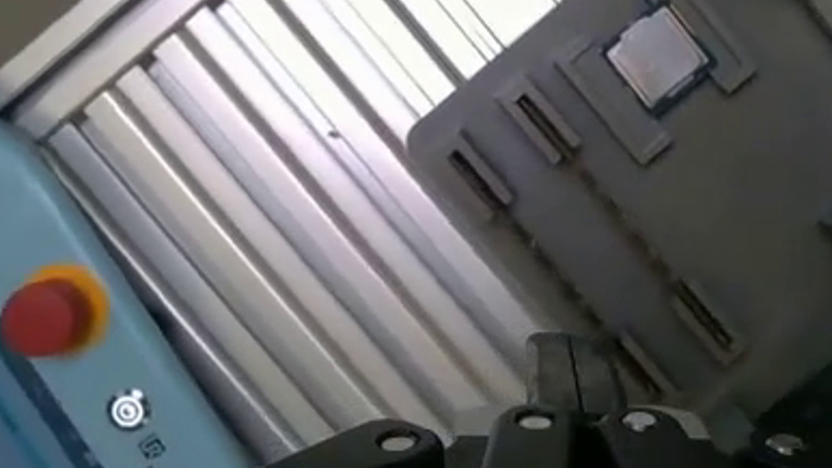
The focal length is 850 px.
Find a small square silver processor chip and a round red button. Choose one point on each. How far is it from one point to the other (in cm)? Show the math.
Small square silver processor chip: pixel (658, 54), depth ≈ 35.5 cm
Round red button: pixel (48, 313), depth ≈ 32.3 cm
Offset in the image plane ≈ 25.9 cm
Depth offset = 35.5 - 32.3 = 3.2 cm
Total distance = sqrt(offset in the image plane^2 + depth offset^2) = sqrt(25.9^2 + 3.2^2) = 26.1 cm
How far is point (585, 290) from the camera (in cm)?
36.7
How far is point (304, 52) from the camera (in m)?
0.37
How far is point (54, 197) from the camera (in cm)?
34.4
